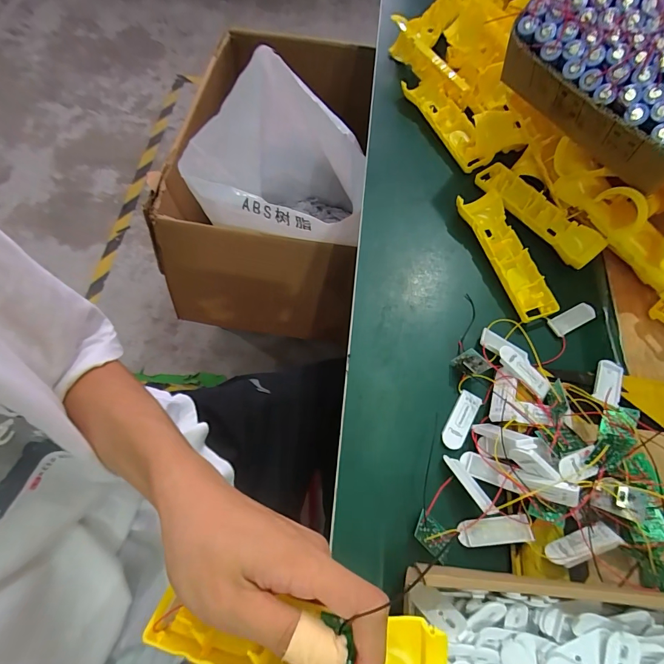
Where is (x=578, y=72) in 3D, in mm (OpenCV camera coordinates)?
(223, -235, 332)

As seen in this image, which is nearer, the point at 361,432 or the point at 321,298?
the point at 361,432

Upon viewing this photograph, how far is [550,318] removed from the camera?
15.52 inches

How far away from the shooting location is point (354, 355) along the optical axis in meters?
0.379

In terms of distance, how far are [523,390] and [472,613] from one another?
7.41 inches

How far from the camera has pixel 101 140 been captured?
1521mm

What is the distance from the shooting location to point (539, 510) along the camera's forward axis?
30.0 centimetres

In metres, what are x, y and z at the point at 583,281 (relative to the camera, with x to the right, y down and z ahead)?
(0.287, -0.057, 0.418)

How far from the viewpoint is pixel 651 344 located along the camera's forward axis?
0.389m

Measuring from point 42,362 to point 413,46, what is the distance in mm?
601

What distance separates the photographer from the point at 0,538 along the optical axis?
275mm

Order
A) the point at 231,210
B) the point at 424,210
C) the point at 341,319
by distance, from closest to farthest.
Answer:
the point at 424,210
the point at 231,210
the point at 341,319

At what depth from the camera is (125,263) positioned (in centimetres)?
130.1

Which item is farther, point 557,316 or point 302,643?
point 557,316

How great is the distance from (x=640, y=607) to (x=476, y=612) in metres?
0.106

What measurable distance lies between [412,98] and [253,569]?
1.880 ft

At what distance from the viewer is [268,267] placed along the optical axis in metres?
0.731

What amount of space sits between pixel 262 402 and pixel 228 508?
0.327 metres

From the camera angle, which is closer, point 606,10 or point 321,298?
point 606,10

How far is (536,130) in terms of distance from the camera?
43.0 centimetres

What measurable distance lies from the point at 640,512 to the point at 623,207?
0.304m

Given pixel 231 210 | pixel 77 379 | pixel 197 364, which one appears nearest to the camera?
pixel 77 379

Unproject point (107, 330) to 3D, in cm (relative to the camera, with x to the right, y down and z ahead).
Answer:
(-22.7, -0.2, 38.3)
